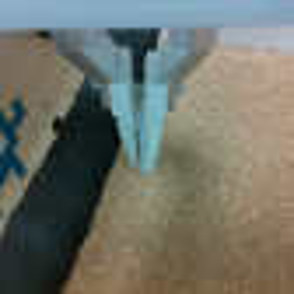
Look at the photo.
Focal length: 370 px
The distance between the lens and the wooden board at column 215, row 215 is 30.7 cm.
